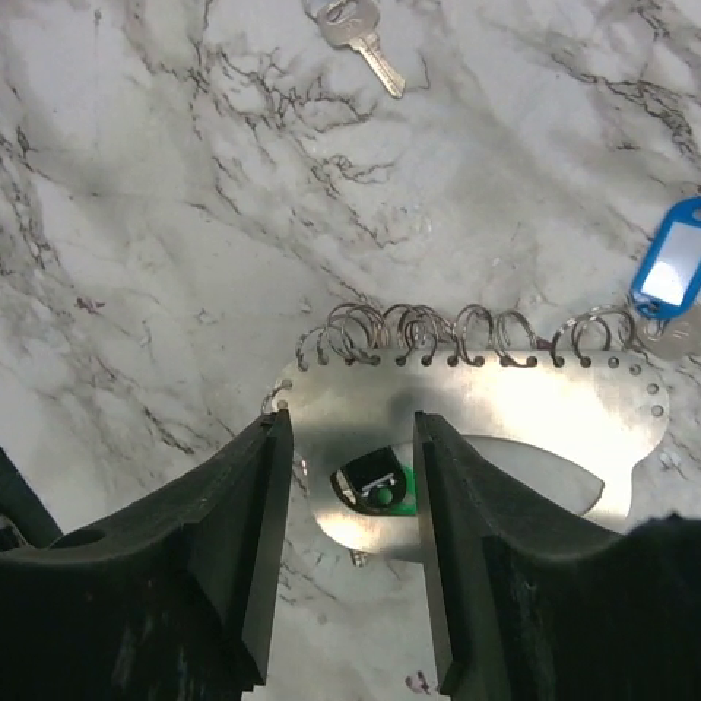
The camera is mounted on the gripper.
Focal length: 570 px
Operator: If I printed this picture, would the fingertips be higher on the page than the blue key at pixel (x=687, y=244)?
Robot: no
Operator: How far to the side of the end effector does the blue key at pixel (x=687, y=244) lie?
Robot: right by 12.4 centimeters
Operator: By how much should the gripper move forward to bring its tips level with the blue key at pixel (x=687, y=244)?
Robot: ~8.7 centimeters
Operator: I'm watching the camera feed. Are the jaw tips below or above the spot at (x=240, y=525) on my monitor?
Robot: above
